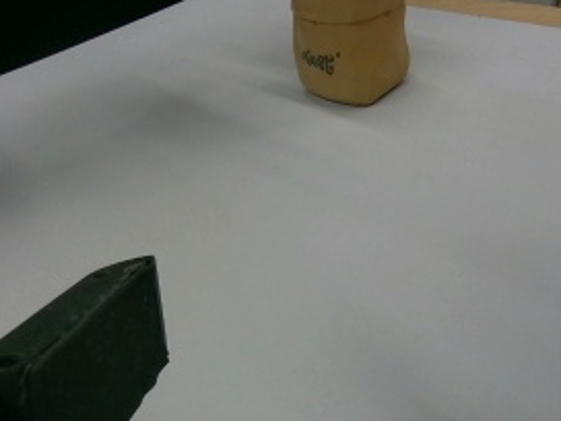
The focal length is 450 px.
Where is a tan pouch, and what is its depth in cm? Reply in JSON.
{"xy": [351, 52], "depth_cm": 29.2}
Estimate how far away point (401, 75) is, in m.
0.323
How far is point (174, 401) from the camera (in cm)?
17.7
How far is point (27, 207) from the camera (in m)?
0.296
